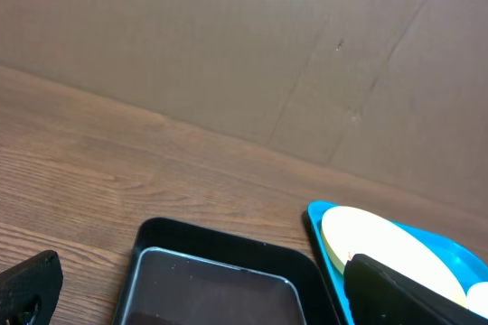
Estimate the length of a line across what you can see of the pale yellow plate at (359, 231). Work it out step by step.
True span ~ 18.1 cm
Edge pixels: (322, 233), (447, 267)
Apparent span = sqrt((447 - 322)**2 + (267 - 233)**2) = 130 px
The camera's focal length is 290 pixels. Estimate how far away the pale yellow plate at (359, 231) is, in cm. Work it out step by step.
Depth = focal length * true span / apparent span = 290 * 18.1 / 130 = 40.4 cm
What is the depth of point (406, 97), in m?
0.569
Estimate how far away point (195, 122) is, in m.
0.609
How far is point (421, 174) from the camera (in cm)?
64.9
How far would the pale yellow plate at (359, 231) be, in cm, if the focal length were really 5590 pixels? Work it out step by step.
Depth = focal length * true span / apparent span = 5590 * 18.1 / 130 = 778.3 cm
